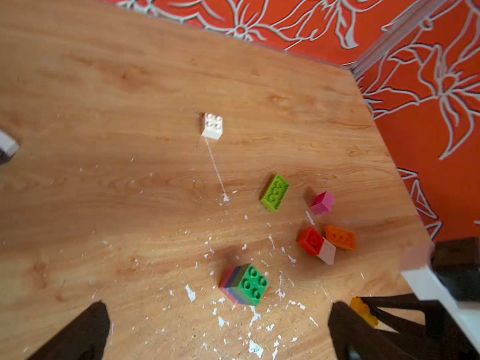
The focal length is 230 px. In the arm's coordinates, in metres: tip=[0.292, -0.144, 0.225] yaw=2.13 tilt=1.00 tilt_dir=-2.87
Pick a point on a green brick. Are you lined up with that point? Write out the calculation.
Green brick: pixel (272, 198)
Where the gripper would land if lowered vertically: (147, 310)
Error right in the picture ≈ 0.186 m
Error up in the picture ≈ 0.160 m
Picture right, in the arm's axes = (cos(yaw), sin(yaw)) = (cos(2.13), sin(2.13)) = (-0.531, 0.848)
Picture up, in the arm's axes = (-sin(yaw), cos(yaw)) = (-0.848, -0.531)
Move = error right · picture right + error up · picture up = 0.186 · (-0.531, 0.848) + 0.160 · (-0.848, -0.531) = (-0.234, 0.073) m
Target = tip + move = (0.292, -0.144) + (-0.234, 0.073) = (0.058, -0.071) m
Length of the move = √((-0.234)² + 0.073²) = 0.245 m
Lined up (within 0.02 m)? 0.245 ≥ 0.02, so no
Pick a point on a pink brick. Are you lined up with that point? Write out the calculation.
Pink brick: pixel (324, 201)
Where the gripper would land if lowered vertically: (147, 310)
Error right in the picture ≈ 0.282 m
Error up in the picture ≈ 0.162 m
Picture right, in the arm's axes = (cos(yaw), sin(yaw)) = (cos(2.13), sin(2.13)) = (-0.531, 0.848)
Picture up, in the arm's axes = (-sin(yaw), cos(yaw)) = (-0.848, -0.531)
Move = error right · picture right + error up · picture up = 0.282 · (-0.531, 0.848) + 0.162 · (-0.848, -0.531) = (-0.287, 0.153) m
Target = tip + move = (0.292, -0.144) + (-0.287, 0.153) = (0.005, 0.009) m
Length of the move = √((-0.287)² + 0.153²) = 0.325 m
Lined up (within 0.02 m)? 0.325 ≥ 0.02, so no
